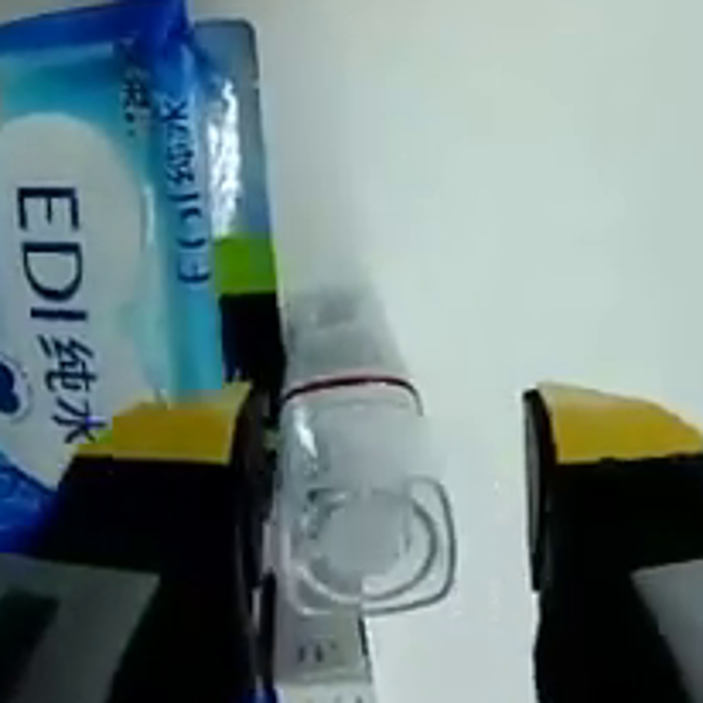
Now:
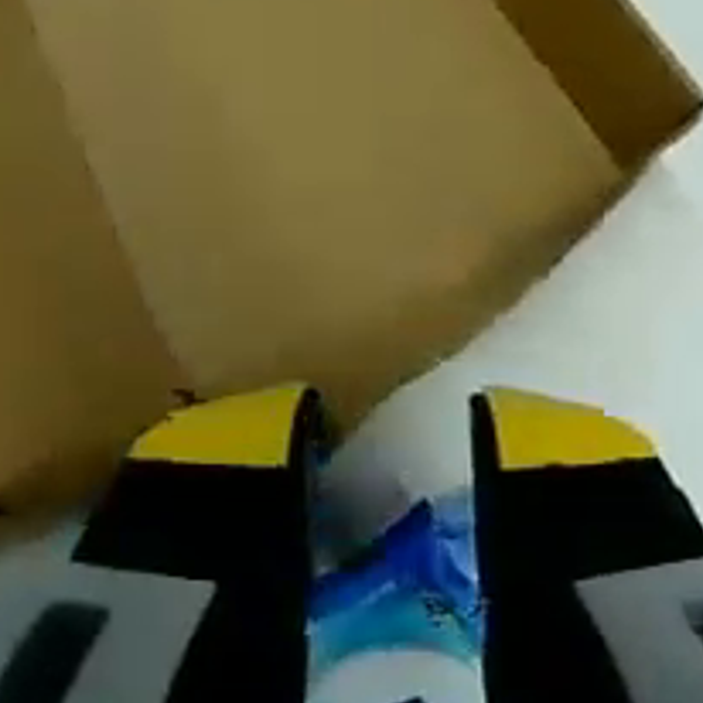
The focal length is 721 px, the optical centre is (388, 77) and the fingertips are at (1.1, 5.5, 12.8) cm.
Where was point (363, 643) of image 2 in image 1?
[47, 103]
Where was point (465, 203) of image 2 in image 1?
out of view
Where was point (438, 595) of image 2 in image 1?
[146, 77]
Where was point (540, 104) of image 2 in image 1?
out of view
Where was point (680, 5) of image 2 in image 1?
out of view
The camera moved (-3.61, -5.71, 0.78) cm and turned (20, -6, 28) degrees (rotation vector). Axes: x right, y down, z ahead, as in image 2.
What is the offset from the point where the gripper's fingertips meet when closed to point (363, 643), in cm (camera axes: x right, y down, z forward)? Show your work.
Match in image 1: (47, 103)
Lens distortion: too large to triangulate
Estimated depth ≈ 15.4 cm
Right of the camera ≈ -0.7 cm
Down from the camera ≈ 15.7 cm
Offset = (right, down, depth) − fingertips = (-0.7, 15.7, 15.4) − (1.1, 5.5, 12.8) = (-1.8, 10.2, 2.6) cm
Between the fingers? no
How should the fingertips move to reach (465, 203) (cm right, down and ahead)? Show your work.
Match in image 1: out of view, so can't triangulate
Estimated depth ≈ 19.6 cm
Right of the camera = (x − centre x) × depth / focal length = (465 − 388) × 19.6 / 721 = 2.1 cm
Down from the camera = (y − centre y) × depth / focal length = (203 − 77) × 19.6 / 721 = 3.4 cm
Offset = (right, down, depth) − fingertips = (2.1, 3.4, 19.6) − (1.1, 5.5, 12.8) = (1.0, -2.1, 6.8) cm
Between the fingers? no
